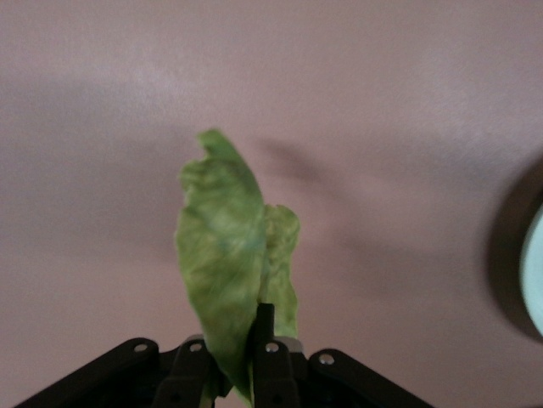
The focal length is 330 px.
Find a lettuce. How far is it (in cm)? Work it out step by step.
Pixel: (236, 241)
Edges: (233, 384), (239, 154)
Size in pixels = √((239 - 233)² + (384 - 154)²) = 230 px
Physical size ≈ 9.9 cm
Depth = focal length × physical size / size in pixels = 330 × 9.9 / 230 = 14.2 cm
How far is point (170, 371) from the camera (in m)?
0.097
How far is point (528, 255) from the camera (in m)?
0.250
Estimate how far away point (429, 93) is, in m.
0.238
